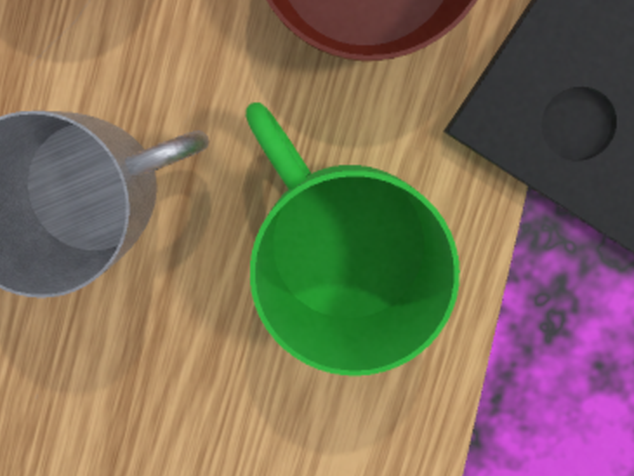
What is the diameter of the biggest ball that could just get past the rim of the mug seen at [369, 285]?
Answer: Around 8.5 cm
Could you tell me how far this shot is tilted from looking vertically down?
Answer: Around 10 degrees
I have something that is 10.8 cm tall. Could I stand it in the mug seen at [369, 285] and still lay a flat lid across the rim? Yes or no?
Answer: No
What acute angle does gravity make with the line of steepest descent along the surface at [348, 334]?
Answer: Around 4 degrees
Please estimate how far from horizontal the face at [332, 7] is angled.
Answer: Around 0 degrees
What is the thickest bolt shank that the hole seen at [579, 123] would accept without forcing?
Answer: Around 3.6 cm
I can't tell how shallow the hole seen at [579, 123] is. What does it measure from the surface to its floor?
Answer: Around 0.7 cm
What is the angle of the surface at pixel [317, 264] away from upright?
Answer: Around 90 degrees
